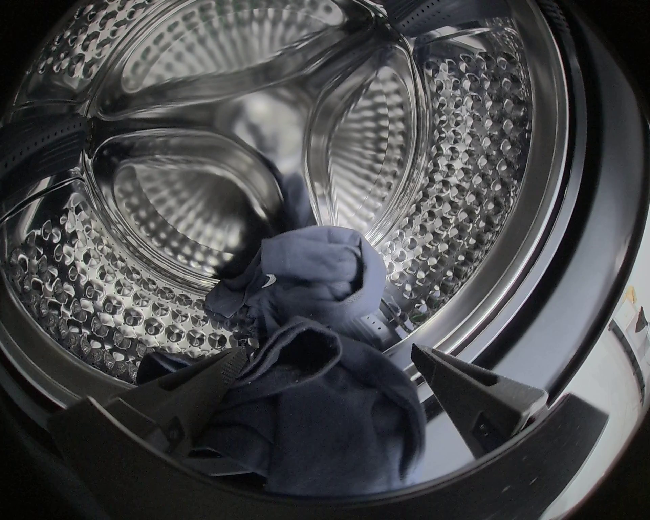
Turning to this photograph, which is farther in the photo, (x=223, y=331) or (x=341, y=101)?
(x=223, y=331)

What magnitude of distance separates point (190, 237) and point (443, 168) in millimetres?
380

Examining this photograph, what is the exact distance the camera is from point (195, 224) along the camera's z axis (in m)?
0.20

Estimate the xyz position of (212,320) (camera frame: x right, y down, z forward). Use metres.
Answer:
(-0.155, 0.085, 0.210)

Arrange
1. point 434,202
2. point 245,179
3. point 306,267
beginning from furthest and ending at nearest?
point 434,202 > point 245,179 > point 306,267

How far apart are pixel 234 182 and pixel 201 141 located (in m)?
0.06

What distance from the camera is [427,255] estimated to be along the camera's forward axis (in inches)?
9.37

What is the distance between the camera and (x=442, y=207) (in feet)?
0.74

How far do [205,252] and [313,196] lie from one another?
0.17m

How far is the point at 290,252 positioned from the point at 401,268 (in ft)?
0.65

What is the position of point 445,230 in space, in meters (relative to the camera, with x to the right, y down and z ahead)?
(0.172, -0.040, 0.220)

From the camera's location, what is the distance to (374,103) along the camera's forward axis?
20.3cm

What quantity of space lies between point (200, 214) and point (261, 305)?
5.57 inches

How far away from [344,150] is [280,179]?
0.10 m

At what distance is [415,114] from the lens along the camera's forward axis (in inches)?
8.81

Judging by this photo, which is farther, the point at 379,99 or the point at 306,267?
the point at 379,99

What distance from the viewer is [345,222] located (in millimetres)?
283

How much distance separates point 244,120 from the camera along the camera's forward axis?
153 mm

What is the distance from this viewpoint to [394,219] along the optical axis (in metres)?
0.31

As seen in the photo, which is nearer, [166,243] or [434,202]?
[166,243]

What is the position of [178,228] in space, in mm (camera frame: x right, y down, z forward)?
(-194, -40, 192)

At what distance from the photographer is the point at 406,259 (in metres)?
0.27

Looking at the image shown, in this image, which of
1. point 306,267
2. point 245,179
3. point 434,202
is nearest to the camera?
point 306,267
